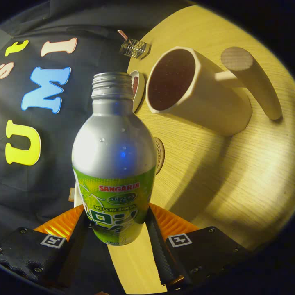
How far is the surface at <177, 149> from where the picture was taken? Round it. Use a full sentence.
=> The estimated depth of the surface at <177, 149> from the camera is 26 centimetres.
Which would the camera see as farther away: the surface at <61, 208> or the surface at <18, 122>? Use a full sentence.
=> Of the surface at <61, 208> and the surface at <18, 122>, the one sitting further away is the surface at <61, 208>.
I'd like the distance from the camera to the surface at <177, 151>. Round it. Use a full sentence.
=> The distance from the camera to the surface at <177, 151> is 26 centimetres.
From the camera, how far is the surface at <226, 144>? Round it. Use a full sentence.
=> Relative to the camera, the surface at <226, 144> sits at a depth of 17 centimetres.
Identify the one closer to the camera: the surface at <104, 100> or the surface at <197, 168>. Use a full sentence.
=> In this photo, of the surface at <104, 100> and the surface at <197, 168>, the one closer to the camera is the surface at <104, 100>.
Measure how far the surface at <177, 151> and the surface at <104, 100> are from each other. Round it. Use a full sentence.
=> The segment joining the surface at <177, 151> and the surface at <104, 100> has a length of 20 centimetres.
